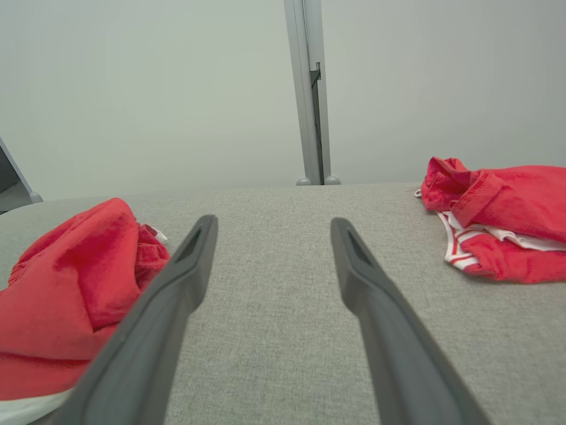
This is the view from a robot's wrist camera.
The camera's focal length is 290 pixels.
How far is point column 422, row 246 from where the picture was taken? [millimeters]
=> About 261 millimeters.
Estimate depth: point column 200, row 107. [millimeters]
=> About 668 millimeters.
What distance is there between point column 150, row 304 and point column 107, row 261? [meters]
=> About 0.168 meters.
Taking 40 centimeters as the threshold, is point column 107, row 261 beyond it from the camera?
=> No.
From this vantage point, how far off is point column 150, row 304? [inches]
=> About 2.7 inches.
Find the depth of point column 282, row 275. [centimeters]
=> About 25.2 centimeters.
